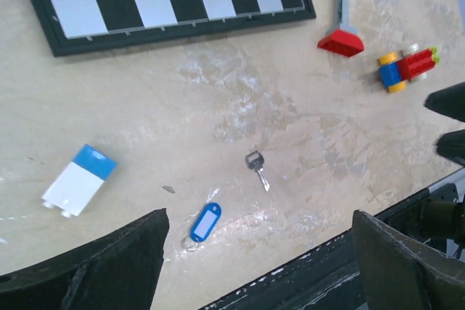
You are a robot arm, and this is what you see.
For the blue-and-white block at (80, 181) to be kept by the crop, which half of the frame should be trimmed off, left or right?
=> right
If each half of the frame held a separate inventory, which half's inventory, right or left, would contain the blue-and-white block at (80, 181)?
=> left
